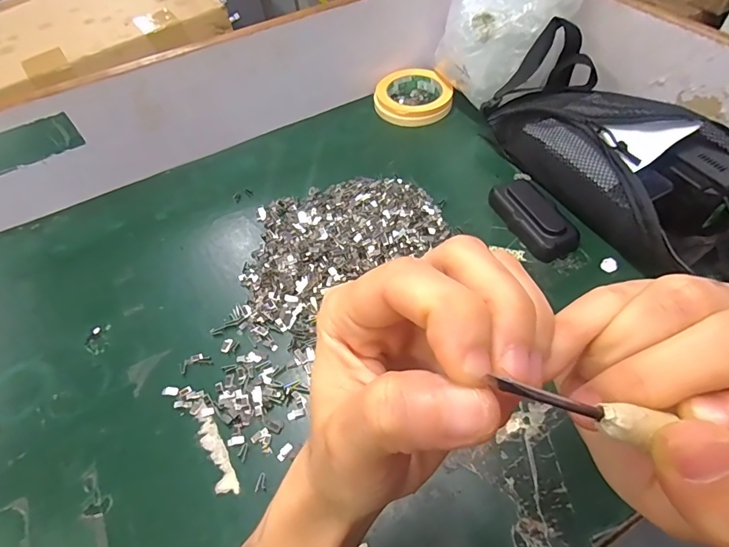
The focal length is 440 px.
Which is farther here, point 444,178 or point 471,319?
point 444,178

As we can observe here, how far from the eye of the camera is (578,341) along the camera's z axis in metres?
0.124

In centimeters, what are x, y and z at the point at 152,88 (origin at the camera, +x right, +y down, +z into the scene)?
(-24.3, -21.2, 50.2)

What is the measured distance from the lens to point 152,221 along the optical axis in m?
0.521

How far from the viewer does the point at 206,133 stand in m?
0.569

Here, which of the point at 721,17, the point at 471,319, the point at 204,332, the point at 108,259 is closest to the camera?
the point at 471,319

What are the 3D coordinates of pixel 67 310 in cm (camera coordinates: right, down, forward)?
(-30.5, 3.8, 44.8)

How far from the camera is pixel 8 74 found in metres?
0.591

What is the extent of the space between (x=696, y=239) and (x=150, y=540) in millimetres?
533

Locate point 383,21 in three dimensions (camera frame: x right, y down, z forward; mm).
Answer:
(25, -337, 584)

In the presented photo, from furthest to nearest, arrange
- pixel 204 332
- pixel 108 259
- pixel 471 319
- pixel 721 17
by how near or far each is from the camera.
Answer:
pixel 721 17
pixel 108 259
pixel 204 332
pixel 471 319

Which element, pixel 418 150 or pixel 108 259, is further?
pixel 418 150

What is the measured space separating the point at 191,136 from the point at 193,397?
342 mm

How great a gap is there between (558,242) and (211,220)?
385 millimetres

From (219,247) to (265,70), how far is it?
23.8 cm

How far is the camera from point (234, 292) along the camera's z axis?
1.464 ft

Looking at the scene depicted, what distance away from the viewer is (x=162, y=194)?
0.548 metres

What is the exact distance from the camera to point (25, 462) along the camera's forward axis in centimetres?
35.7

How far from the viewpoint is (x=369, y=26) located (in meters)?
0.579

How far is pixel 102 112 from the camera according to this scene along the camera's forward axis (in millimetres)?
494

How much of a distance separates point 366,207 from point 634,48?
35.5cm

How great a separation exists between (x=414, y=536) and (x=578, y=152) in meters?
0.393

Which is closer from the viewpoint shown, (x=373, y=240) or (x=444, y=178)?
(x=373, y=240)
